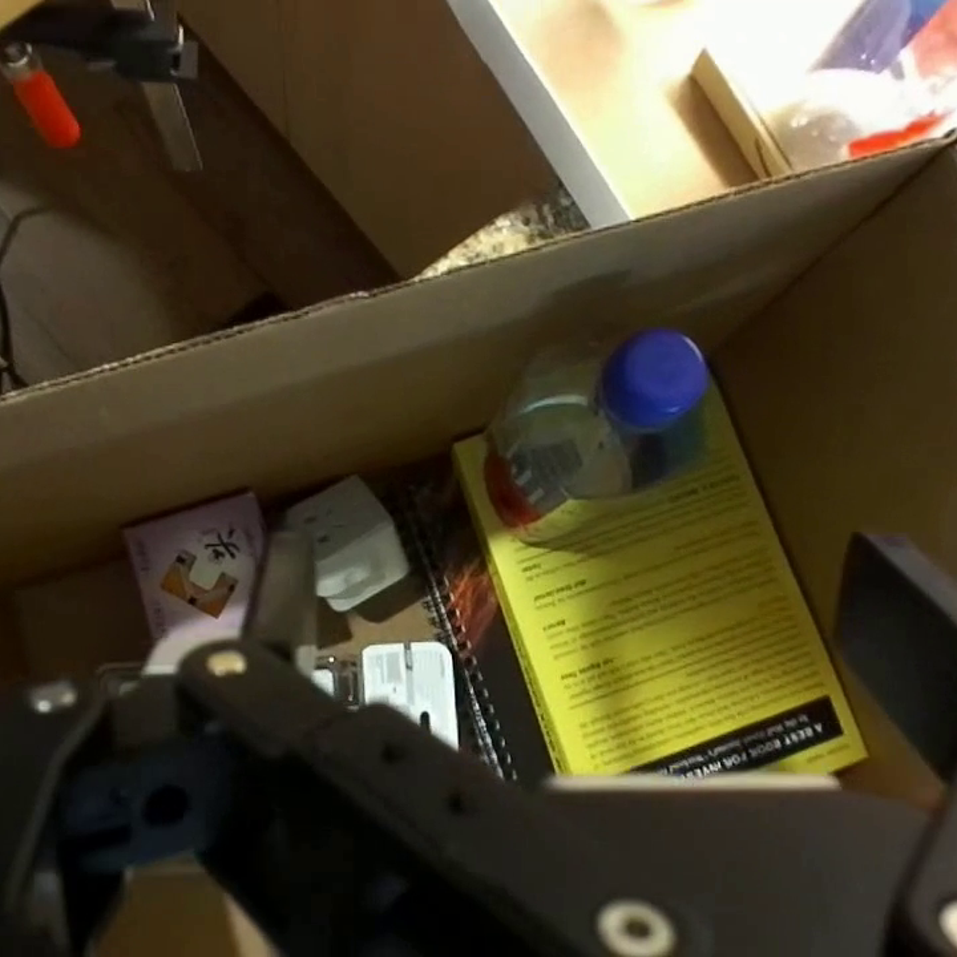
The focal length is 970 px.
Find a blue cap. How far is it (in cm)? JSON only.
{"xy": [653, 383], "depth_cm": 30.7}
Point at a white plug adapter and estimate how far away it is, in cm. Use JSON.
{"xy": [339, 516], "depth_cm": 47.1}
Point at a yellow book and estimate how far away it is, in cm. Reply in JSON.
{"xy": [682, 682], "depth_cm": 47.0}
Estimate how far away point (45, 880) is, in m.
0.084
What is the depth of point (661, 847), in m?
0.089
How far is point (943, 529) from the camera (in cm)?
36.2
